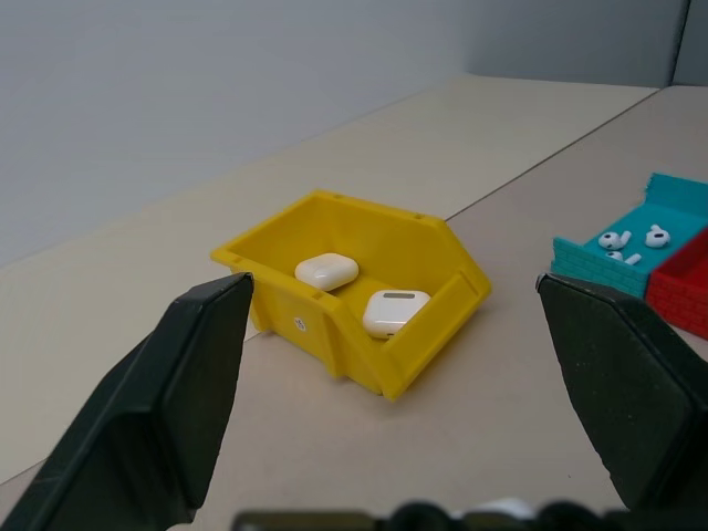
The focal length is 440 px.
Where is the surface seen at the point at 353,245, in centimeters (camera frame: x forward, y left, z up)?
(37.8, 0.0, 1.8)

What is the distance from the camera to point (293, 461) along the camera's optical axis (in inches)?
9.83

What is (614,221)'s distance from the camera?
1.277ft

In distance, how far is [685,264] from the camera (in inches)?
12.01

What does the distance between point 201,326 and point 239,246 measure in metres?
0.279

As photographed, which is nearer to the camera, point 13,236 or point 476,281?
point 476,281

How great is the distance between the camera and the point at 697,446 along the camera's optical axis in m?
0.060

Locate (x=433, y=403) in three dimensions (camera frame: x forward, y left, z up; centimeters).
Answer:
(26.4, -4.9, -8.4)

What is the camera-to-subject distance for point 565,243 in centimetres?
32.7

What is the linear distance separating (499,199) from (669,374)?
428mm

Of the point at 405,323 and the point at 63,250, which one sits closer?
the point at 405,323

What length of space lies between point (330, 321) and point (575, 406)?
0.609 ft

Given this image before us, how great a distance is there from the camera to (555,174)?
1.612ft

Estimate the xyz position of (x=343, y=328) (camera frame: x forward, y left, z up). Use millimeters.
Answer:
(251, 6, -36)

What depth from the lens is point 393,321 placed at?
306 millimetres

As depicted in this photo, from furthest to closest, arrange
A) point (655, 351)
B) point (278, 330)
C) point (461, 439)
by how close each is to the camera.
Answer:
1. point (278, 330)
2. point (461, 439)
3. point (655, 351)

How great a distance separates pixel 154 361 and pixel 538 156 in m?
0.561

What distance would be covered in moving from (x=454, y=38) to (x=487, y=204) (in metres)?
0.574

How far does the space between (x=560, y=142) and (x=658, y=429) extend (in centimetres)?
57.9

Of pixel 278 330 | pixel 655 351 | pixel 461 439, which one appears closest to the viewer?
pixel 655 351

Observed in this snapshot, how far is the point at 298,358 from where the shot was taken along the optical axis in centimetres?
31.9

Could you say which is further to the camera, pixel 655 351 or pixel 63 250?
pixel 63 250

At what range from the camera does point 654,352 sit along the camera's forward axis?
0.067 meters
